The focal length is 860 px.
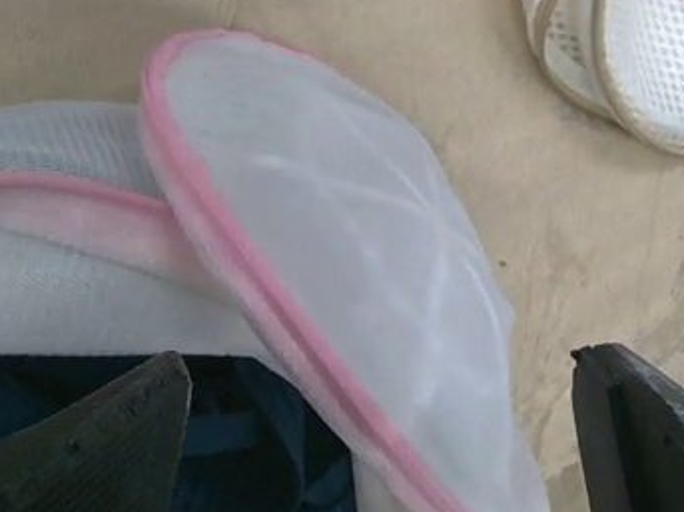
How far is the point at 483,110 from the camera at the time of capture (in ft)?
1.022

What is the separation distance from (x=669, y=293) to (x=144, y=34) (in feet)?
0.845

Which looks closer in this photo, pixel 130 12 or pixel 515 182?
pixel 130 12

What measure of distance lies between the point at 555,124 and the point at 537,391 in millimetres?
110

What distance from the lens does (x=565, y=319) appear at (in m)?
0.352

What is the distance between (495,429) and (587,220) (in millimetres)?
169

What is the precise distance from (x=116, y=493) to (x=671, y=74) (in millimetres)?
274

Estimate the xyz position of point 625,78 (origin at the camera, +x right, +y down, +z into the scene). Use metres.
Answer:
(0.106, -0.066, 0.307)

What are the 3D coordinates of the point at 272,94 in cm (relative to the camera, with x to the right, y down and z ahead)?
(-1.5, -3.7, 19.8)

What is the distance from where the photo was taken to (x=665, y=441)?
4.27 inches

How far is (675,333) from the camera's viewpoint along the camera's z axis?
0.388 m

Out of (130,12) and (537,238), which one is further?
(537,238)

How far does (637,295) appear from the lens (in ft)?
1.214

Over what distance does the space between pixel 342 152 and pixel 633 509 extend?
10.5 centimetres

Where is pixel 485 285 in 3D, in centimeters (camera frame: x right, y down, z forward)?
(3.7, 0.7, 21.6)

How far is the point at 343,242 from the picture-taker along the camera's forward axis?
0.185 m

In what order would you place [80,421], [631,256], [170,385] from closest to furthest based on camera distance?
[80,421], [170,385], [631,256]

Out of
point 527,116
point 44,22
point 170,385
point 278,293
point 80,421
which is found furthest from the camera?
point 527,116

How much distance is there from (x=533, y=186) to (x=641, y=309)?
90 millimetres

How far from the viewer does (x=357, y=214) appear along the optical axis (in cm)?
19.0

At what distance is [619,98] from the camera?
1.011 ft

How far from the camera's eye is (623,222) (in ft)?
1.174
